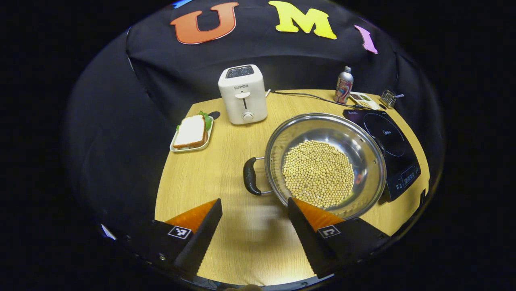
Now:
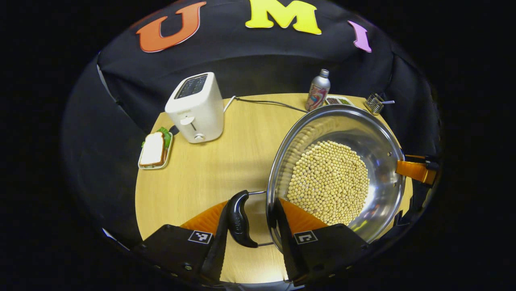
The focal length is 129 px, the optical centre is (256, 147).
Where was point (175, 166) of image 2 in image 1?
[215, 147]
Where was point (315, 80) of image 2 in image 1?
[341, 75]
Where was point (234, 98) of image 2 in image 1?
[269, 91]
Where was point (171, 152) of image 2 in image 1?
[212, 133]
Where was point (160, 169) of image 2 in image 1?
[198, 150]
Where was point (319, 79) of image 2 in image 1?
[344, 74]
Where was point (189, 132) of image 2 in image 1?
[238, 111]
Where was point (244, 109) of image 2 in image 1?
[281, 100]
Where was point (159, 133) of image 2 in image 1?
[199, 116]
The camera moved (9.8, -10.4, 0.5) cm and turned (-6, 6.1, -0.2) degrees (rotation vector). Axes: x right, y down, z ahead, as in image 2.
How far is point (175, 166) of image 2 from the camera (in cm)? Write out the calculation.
Match in image 1: (215, 147)
Lens distortion: too large to triangulate
Estimated depth ≈ 33.1 cm
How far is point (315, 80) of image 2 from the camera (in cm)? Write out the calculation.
Match in image 1: (341, 75)
Lens distortion: too large to triangulate
Estimated depth ≈ 33.3 cm
